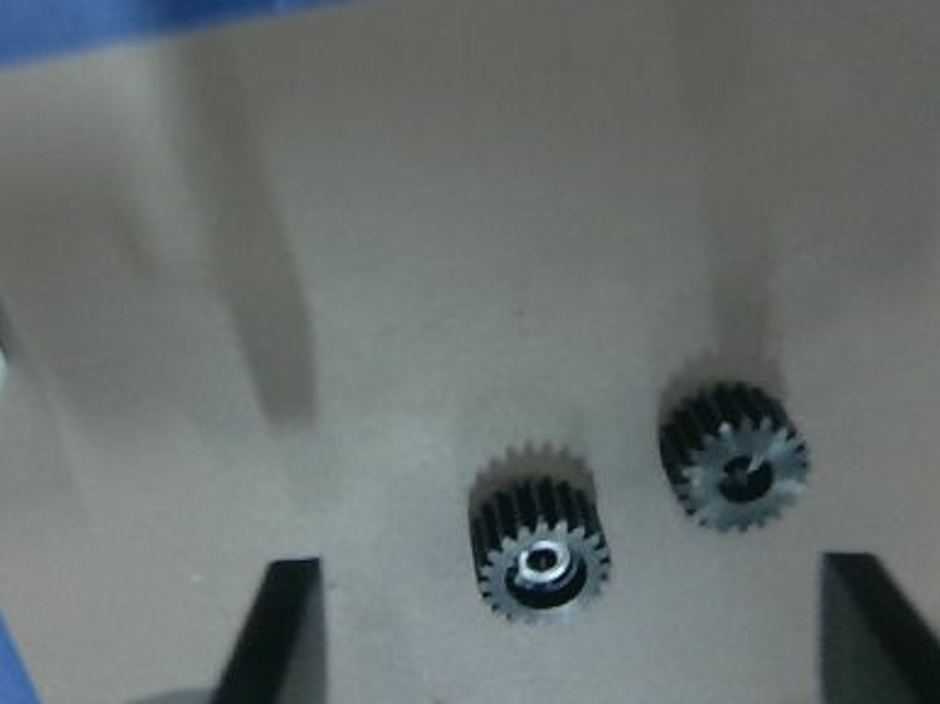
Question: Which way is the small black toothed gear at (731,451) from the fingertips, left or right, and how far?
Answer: 26 millimetres to the right

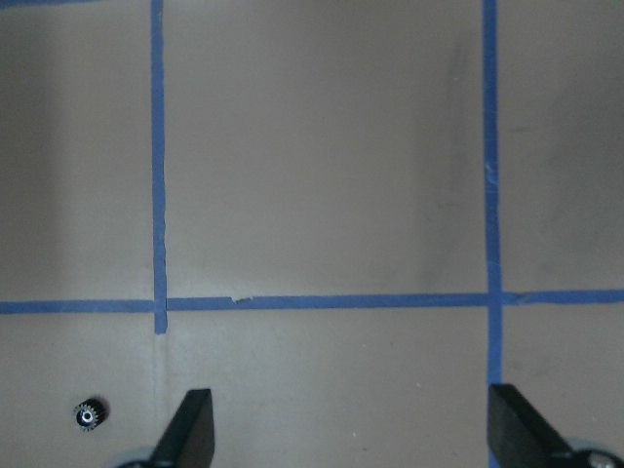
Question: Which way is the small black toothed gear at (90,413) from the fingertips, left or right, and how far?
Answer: 183 millimetres to the left

